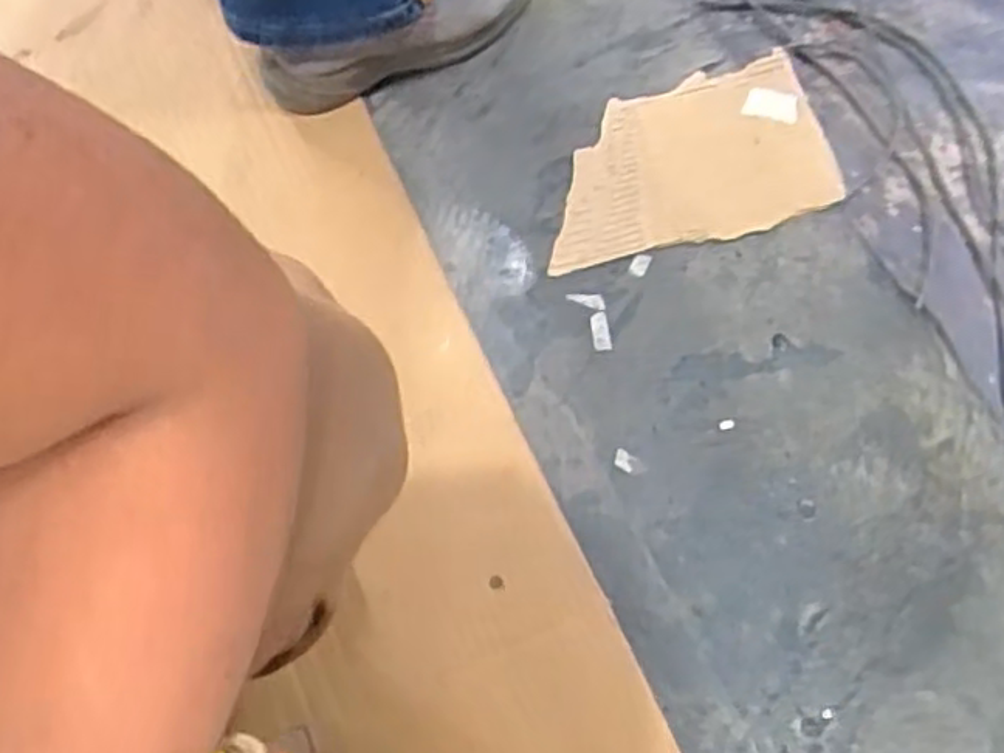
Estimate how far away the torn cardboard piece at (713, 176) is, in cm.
73.6
